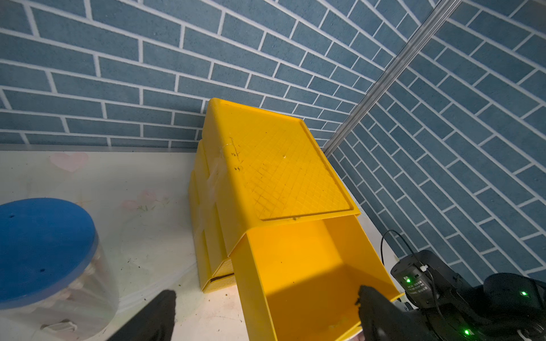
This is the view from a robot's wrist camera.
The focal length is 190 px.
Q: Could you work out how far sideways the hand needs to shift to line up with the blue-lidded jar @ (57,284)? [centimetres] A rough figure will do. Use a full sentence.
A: The lateral move that lines the hand up with the blue-lidded jar @ (57,284) is 14 centimetres left.
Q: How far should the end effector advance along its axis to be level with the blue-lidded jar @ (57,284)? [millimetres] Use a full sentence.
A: The fingertips would draw level with the blue-lidded jar @ (57,284) after a forward move of 21 millimetres.
